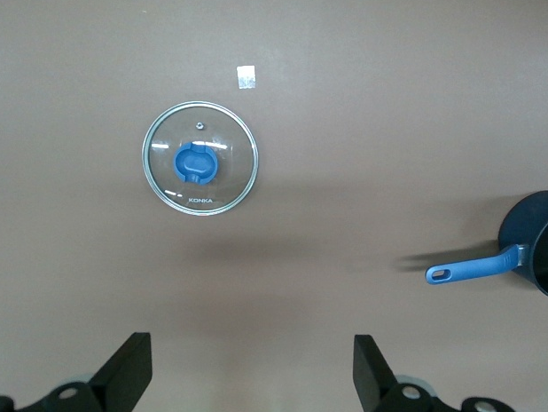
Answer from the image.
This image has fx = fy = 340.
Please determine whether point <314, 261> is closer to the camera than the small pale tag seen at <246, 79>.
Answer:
no
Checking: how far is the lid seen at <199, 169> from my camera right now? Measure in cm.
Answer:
approx. 47.6 cm
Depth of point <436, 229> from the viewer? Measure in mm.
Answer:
approx. 576 mm
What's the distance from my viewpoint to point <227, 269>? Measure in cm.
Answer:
approx. 56.9 cm
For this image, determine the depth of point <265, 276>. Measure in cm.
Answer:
approx. 57.7 cm
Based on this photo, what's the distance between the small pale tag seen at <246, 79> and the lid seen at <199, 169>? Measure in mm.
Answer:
approx. 148 mm
